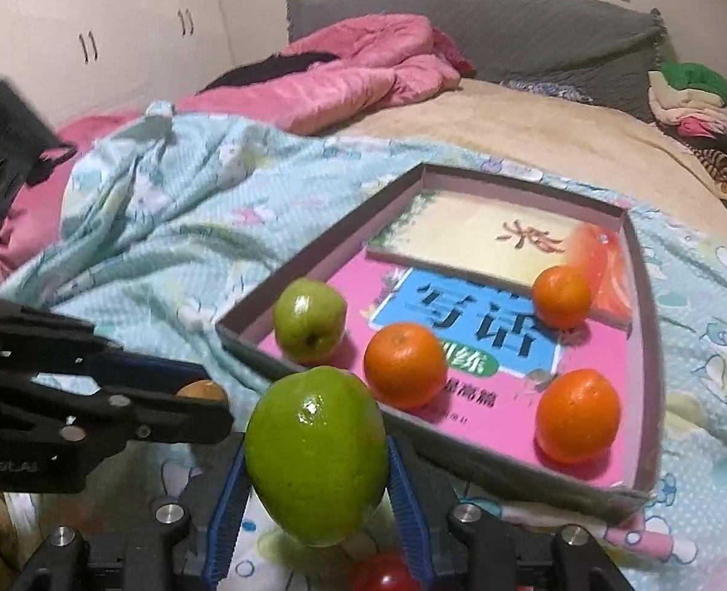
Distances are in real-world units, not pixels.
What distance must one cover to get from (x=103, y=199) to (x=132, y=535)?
1.267 feet

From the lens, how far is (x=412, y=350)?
0.530ft

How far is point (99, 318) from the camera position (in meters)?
0.244

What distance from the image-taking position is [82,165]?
0.341m

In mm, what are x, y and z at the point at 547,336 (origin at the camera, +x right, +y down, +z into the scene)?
(113, 22, 207)

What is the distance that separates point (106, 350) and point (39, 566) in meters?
0.113

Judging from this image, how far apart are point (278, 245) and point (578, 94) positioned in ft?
5.736

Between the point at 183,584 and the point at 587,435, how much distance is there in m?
0.147

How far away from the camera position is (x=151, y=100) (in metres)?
1.924

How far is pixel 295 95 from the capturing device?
0.638 meters

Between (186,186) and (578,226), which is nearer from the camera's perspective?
(578,226)

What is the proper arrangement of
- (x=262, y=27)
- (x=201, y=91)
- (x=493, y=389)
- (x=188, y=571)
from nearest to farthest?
(x=188, y=571) < (x=493, y=389) < (x=201, y=91) < (x=262, y=27)

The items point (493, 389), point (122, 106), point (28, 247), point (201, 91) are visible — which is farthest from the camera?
point (122, 106)

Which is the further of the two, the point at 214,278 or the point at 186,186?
the point at 186,186

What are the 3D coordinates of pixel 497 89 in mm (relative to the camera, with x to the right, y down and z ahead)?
(575, -872, 1326)

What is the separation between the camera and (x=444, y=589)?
0.057m

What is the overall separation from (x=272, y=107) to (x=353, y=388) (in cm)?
61.3

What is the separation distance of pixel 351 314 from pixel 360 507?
155mm

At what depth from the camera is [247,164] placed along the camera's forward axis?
1.581 feet

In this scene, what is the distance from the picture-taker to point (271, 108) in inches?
22.79

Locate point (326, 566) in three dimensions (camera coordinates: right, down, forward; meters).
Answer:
(-0.012, 0.108, 0.121)

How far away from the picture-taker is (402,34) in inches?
54.03

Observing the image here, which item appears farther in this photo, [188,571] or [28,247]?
[28,247]
